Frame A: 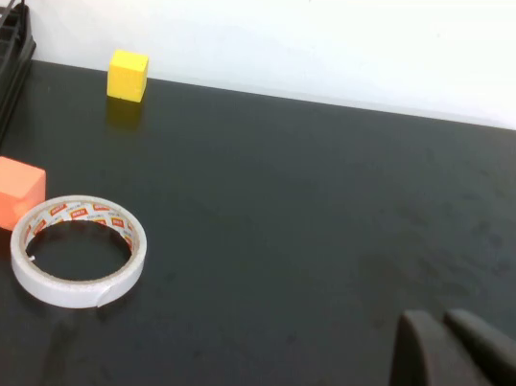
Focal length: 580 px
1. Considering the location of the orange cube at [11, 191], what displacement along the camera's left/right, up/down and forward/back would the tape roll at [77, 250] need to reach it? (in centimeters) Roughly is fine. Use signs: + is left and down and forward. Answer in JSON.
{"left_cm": 4, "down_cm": -4, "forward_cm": -1}
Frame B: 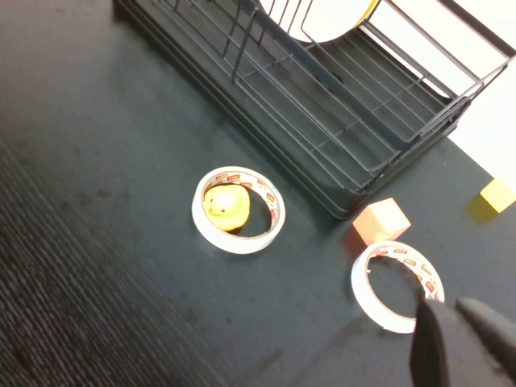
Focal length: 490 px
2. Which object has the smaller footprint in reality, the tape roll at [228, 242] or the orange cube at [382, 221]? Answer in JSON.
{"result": "orange cube"}
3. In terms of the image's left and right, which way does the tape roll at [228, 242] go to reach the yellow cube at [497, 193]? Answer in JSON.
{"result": "right"}
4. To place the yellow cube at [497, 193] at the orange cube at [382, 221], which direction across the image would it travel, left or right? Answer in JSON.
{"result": "left"}
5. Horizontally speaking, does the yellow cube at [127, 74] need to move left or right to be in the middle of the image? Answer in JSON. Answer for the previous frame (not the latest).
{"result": "right"}
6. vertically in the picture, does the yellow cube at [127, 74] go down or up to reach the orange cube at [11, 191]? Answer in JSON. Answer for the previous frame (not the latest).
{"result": "down"}
